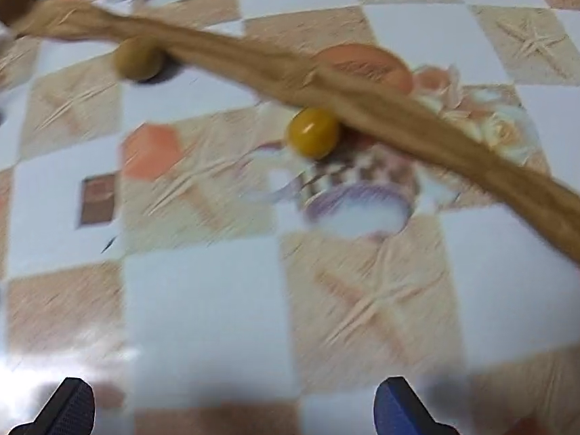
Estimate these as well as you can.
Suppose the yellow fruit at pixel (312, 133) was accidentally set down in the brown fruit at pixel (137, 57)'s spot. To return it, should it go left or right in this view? right
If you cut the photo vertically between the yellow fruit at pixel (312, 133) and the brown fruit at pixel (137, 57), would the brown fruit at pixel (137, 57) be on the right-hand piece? no
